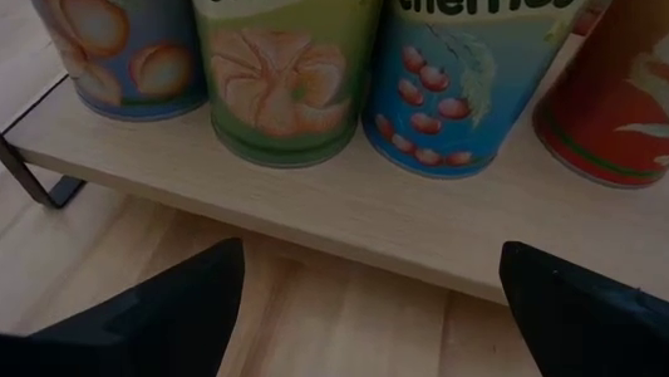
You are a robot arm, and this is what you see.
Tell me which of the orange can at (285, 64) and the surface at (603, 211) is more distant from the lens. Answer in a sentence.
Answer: Comparing the orange can at (285, 64) with the surface at (603, 211), the object at greater depth is the surface at (603, 211).
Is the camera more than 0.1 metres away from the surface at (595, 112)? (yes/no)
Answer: Yes.
